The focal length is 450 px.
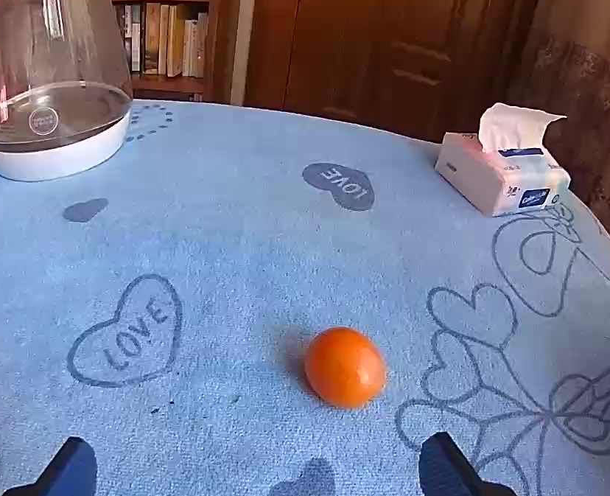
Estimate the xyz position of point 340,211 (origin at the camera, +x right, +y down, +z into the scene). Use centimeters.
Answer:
(2.8, -2.9, 35.9)

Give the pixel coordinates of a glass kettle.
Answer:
[40, 73]

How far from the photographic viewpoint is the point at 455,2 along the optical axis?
3.810 feet

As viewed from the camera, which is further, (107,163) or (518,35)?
(518,35)

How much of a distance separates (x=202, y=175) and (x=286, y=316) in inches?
6.43

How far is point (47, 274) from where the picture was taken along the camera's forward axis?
0.811ft

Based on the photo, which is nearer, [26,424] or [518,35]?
[26,424]

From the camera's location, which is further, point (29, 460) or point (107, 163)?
point (107, 163)

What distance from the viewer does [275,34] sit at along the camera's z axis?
1.274 metres

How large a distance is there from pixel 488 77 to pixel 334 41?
0.482m

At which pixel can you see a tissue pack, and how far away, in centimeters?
(501,175), 38.9 centimeters

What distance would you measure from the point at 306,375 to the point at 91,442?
11.4 cm

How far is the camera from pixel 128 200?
1.049 ft

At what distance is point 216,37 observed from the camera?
1.080 metres

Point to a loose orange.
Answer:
[343,365]

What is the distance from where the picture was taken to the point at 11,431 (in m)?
0.166

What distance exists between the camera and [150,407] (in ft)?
0.643

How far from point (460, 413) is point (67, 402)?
0.206m

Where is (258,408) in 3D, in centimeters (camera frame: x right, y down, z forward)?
(-2.2, 7.8, 20.9)

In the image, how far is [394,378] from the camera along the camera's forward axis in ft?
0.785
